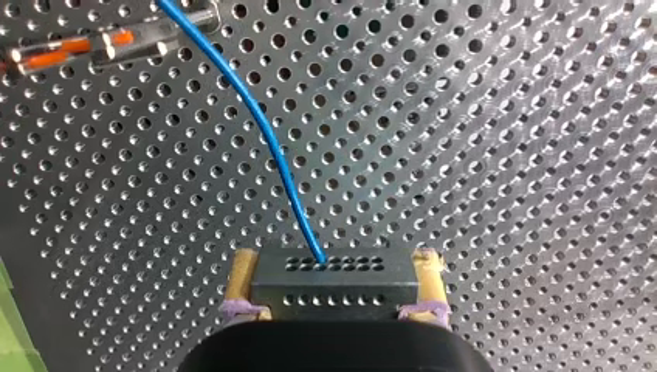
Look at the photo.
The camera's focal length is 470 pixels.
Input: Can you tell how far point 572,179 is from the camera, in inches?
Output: 12.8 in
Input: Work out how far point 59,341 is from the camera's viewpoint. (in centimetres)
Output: 40.1 cm
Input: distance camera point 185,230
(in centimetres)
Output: 35.0 cm
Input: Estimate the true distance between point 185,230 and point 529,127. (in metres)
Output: 0.254 m
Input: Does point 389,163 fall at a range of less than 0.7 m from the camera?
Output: Yes
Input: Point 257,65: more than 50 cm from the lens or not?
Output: No
